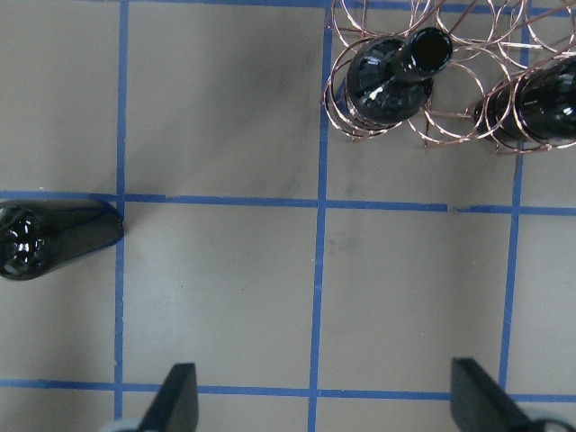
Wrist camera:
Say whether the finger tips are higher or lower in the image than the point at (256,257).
Lower.

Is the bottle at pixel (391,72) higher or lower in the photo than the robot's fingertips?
Higher.

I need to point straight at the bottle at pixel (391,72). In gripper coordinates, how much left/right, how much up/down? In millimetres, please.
62 millimetres to the right and 150 millimetres up.

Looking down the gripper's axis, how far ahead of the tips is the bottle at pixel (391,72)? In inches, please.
6.3 inches.

